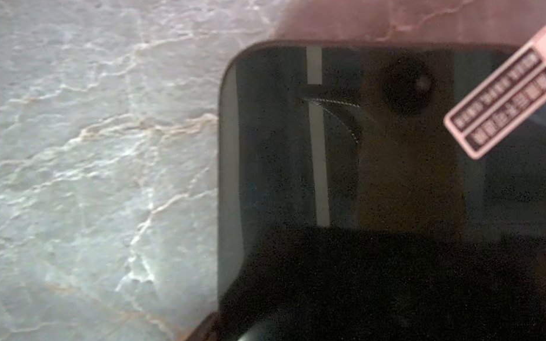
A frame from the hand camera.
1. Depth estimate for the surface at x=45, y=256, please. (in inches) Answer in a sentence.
The range from the camera to the surface at x=45, y=256 is 4.7 in.
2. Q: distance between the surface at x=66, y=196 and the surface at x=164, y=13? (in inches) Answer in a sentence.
The surface at x=66, y=196 and the surface at x=164, y=13 sit about 1.9 in from each other.
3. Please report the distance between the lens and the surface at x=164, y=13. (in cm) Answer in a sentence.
Along the camera's viewing axis, the surface at x=164, y=13 is 10.5 cm out.
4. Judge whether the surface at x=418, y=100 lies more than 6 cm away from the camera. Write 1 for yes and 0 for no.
1
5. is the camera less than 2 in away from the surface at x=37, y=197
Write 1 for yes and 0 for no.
0
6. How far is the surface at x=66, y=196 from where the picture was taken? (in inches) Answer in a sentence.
From the lens, the surface at x=66, y=196 is about 4.6 in away.
